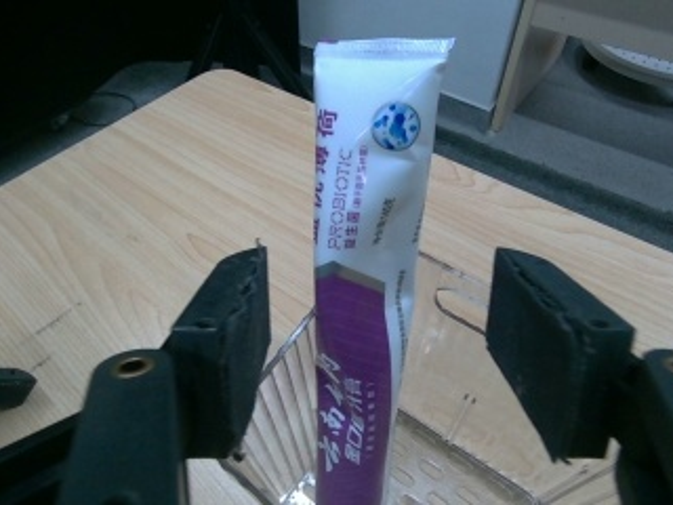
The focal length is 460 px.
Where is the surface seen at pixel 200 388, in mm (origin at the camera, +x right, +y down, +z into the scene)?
(-21, 21, 71)

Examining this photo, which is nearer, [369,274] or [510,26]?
[369,274]

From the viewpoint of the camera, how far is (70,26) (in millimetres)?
1233

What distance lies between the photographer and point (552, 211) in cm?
33.1

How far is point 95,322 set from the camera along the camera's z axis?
0.28 metres

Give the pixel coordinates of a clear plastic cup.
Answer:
(444, 466)

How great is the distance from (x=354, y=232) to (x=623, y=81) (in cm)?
177.9

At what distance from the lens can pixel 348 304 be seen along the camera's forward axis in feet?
0.46

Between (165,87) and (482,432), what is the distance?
1.61 m

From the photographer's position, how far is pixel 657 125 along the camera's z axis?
1.35 meters

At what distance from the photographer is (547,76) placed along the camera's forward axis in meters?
1.54

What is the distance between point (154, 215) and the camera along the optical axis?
0.33 meters

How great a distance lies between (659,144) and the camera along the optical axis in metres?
1.30

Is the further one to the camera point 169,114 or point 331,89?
point 169,114

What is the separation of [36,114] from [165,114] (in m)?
1.15

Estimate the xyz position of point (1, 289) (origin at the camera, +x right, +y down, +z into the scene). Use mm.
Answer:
(-216, 24, 295)

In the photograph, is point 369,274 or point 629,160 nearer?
point 369,274

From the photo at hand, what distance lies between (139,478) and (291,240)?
0.27m
